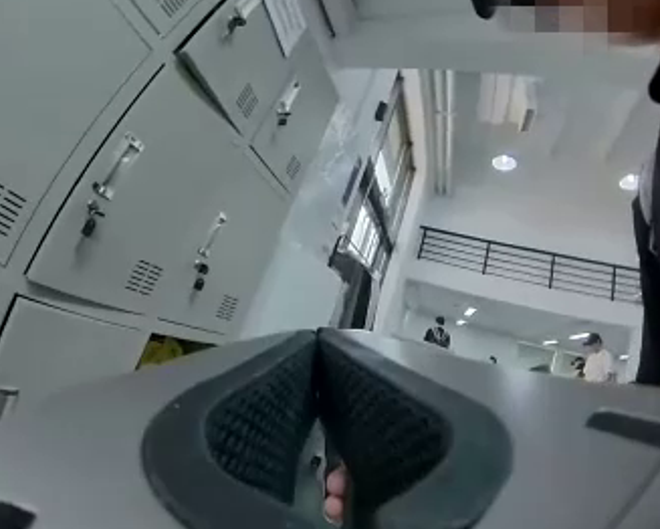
Prompt: Is the spot at (x=168, y=106) or is the spot at (x=420, y=287) the farther one from the camera?
Response: The spot at (x=420, y=287).

Prompt: The locker fronts located at (x=79, y=144) or the spot at (x=453, y=3): which one is nearer the camera?
Response: The locker fronts located at (x=79, y=144).

Prompt: Is it more than 6 cm from the camera to the spot at (x=414, y=406)?
Response: Yes.

Prompt: between the spot at (x=539, y=184) and the spot at (x=67, y=356) which is further from camera
Response: The spot at (x=539, y=184).

